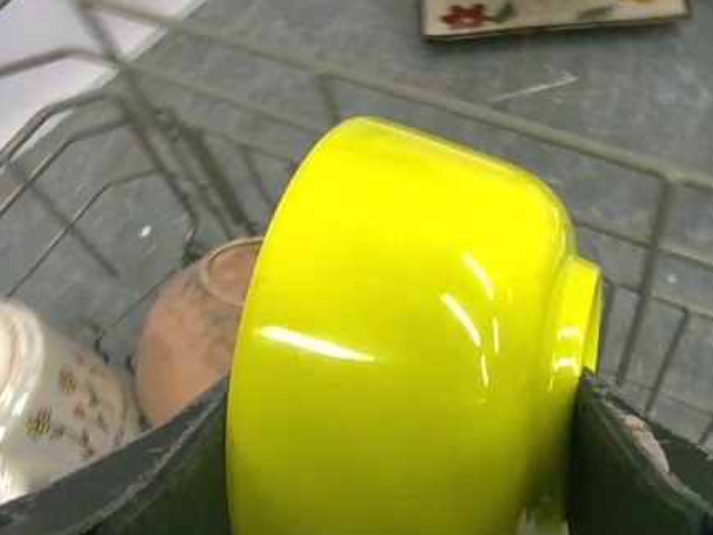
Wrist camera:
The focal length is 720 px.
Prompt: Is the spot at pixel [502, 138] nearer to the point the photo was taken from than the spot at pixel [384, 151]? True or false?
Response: False.

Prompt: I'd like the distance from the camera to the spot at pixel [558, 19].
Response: Roughly 0.556 m.

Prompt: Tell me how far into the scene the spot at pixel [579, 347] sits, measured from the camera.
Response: Roughly 0.122 m.

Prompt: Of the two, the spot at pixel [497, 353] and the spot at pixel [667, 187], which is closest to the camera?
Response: The spot at pixel [497, 353].

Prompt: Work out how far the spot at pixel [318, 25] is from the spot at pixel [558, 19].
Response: Roughly 0.202 m.

